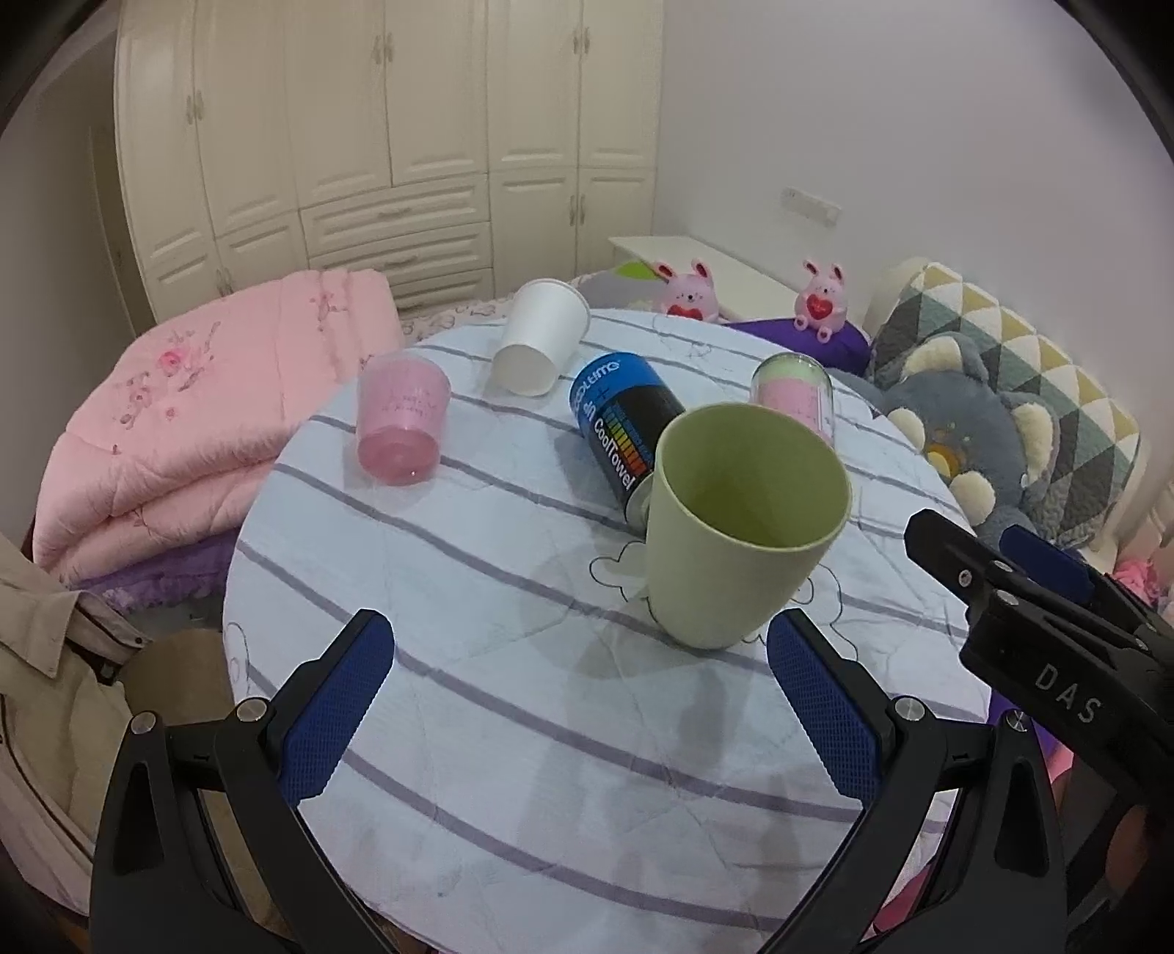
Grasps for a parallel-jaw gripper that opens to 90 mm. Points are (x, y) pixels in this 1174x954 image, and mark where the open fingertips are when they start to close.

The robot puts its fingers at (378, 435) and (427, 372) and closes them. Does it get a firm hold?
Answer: No

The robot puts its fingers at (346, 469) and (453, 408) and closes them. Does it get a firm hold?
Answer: No

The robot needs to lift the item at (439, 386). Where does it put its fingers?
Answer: [[348, 425], [461, 404]]

